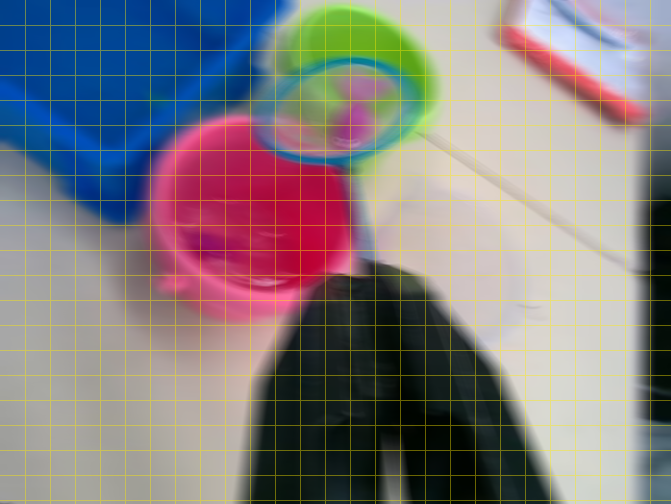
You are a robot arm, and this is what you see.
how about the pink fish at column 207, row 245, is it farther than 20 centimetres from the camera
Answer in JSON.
{"result": true}
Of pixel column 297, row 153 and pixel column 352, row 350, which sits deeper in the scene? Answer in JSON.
{"result": "pixel column 297, row 153"}
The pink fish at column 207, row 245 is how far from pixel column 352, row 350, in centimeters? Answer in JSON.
{"result_cm": 20.9}
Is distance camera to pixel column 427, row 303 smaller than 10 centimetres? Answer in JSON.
{"result": true}
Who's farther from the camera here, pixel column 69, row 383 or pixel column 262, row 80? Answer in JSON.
{"result": "pixel column 262, row 80"}
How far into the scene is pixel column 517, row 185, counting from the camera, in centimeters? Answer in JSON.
{"result_cm": 42.0}
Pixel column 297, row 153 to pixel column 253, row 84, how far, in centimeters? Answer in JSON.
{"result_cm": 15.3}
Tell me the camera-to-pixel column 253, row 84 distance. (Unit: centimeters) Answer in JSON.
{"result_cm": 32.2}
